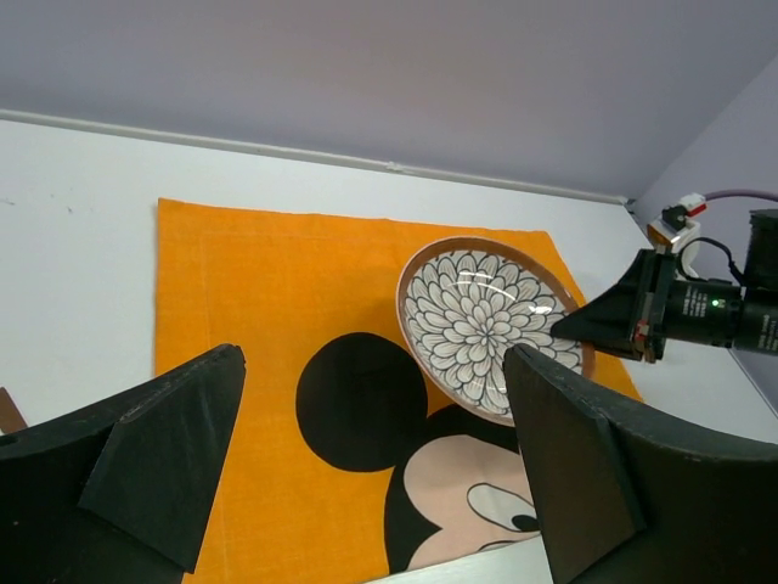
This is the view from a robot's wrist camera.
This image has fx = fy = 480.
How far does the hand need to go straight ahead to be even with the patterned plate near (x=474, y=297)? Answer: 0.225 m
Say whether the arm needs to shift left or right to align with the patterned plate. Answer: Right
